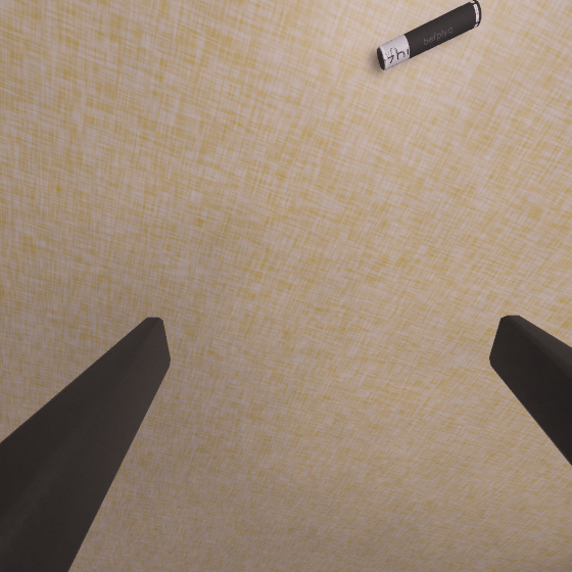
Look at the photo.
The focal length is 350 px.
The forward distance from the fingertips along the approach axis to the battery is 11.0 centimetres.
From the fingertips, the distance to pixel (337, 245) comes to 12.4 centimetres.
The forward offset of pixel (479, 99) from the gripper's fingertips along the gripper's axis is 12.1 centimetres.
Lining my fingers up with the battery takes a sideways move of 5.1 centimetres to the right.
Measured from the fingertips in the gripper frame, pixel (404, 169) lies 5.2 centimetres to the right, 2.9 centimetres up and 12.2 centimetres forward.
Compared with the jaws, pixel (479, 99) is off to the right.
